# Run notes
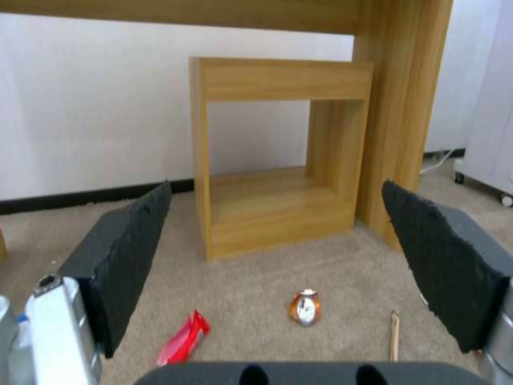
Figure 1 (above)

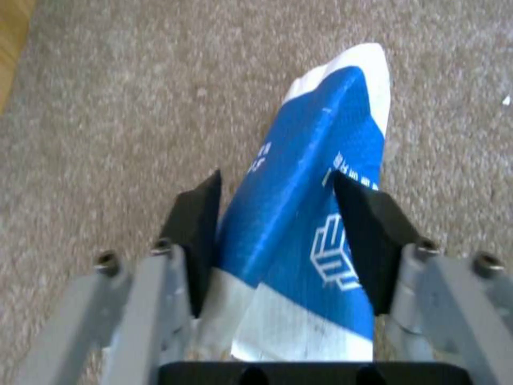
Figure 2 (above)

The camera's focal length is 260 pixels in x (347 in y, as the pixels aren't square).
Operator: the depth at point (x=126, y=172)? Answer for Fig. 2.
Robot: roughly 15.9 centimetres
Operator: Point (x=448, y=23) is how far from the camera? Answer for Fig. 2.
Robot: roughly 17.9 centimetres
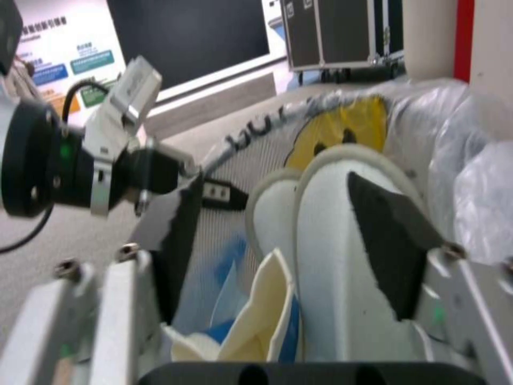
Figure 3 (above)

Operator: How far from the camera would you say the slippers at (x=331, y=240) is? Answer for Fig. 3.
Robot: roughly 15.6 centimetres
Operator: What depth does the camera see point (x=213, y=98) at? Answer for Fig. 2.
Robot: roughly 17.1 centimetres
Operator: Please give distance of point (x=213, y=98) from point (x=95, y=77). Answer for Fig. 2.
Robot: roughly 8.8 centimetres
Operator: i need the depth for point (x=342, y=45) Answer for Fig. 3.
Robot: roughly 215.0 centimetres
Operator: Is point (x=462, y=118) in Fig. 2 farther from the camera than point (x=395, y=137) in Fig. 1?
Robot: no
